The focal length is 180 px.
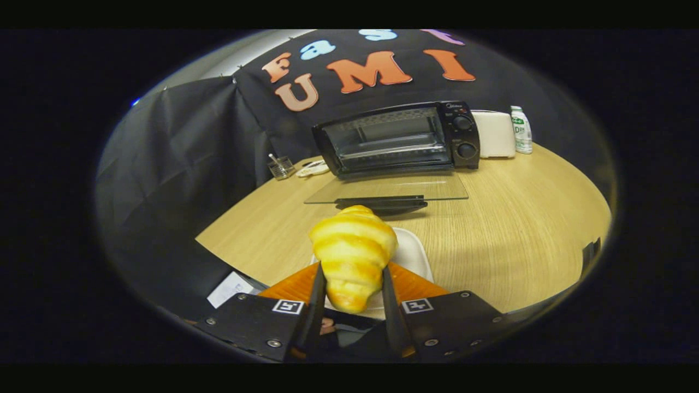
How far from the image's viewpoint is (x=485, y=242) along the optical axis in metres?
0.18

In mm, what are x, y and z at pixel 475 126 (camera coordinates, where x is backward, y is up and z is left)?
(-242, 163, -223)

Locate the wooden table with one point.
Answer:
[508,218]

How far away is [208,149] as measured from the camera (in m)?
0.82

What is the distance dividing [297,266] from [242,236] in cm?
25.6

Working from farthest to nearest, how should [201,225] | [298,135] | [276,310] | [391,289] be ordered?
[298,135] > [201,225] > [391,289] > [276,310]

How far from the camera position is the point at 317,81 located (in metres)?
0.77

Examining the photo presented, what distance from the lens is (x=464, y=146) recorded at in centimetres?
28.1

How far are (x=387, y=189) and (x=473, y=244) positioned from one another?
229mm

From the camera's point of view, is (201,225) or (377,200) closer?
(377,200)

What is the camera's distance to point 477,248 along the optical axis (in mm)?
180

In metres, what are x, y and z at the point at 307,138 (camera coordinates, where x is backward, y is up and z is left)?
(-1.108, 0.502, 0.315)

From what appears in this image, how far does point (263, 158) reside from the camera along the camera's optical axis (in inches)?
46.24

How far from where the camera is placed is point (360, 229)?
13.3 cm

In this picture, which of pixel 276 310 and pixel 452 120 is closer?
pixel 276 310

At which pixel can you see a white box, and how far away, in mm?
(495,134), 297 mm

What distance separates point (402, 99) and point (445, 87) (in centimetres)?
23.8

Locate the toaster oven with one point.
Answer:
[397,139]

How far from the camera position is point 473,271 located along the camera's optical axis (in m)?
0.16

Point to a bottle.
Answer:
(521,129)

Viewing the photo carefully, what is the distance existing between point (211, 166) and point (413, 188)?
3.912 ft

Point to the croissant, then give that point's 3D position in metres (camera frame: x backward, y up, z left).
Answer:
[353, 253], at (-0.121, -0.040, 0.001)

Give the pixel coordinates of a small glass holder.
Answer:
(280,167)
